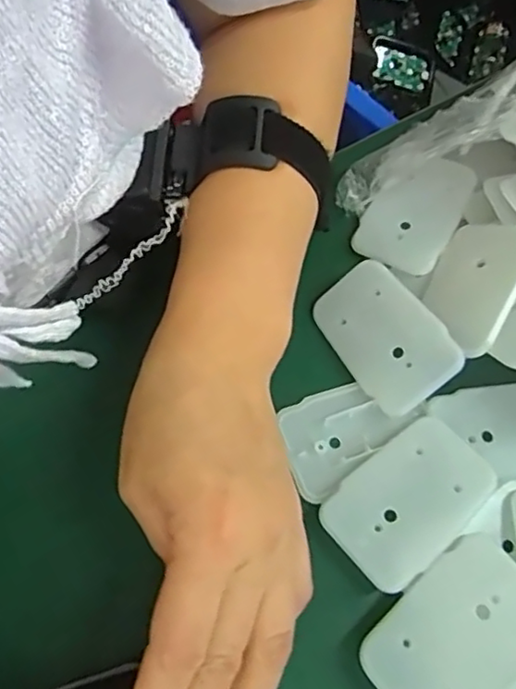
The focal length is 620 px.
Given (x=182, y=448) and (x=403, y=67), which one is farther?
(x=403, y=67)

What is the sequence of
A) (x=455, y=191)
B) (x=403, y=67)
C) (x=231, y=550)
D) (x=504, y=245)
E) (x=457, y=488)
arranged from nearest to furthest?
(x=231, y=550) → (x=457, y=488) → (x=504, y=245) → (x=455, y=191) → (x=403, y=67)

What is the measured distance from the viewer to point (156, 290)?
0.936 feet

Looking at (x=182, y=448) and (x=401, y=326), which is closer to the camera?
(x=182, y=448)

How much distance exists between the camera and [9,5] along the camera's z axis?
0.134 metres

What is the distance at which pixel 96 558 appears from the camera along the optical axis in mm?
267

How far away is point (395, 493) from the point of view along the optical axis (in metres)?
0.259

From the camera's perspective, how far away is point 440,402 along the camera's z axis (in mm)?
282

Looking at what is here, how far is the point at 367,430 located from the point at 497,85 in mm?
178

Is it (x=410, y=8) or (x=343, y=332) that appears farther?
(x=410, y=8)

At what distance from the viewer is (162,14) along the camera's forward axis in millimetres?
161

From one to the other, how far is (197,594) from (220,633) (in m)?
0.018

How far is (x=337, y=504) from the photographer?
0.259 m

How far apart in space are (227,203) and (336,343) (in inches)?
3.46

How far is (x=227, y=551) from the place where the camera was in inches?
7.90

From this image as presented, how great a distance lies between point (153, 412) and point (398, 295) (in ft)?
0.422

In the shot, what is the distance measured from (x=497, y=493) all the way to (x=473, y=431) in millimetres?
28

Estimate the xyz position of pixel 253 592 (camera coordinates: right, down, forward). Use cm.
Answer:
(-0.1, 8.2, 21.0)

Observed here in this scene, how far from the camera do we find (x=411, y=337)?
27.6 cm

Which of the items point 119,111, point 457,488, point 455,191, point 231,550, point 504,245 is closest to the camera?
point 119,111

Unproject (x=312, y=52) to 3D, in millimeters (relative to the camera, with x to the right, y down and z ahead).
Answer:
(25, -133, 276)

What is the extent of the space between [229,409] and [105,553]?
9.9 centimetres

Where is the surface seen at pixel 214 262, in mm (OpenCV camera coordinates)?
(-17, -32, 241)
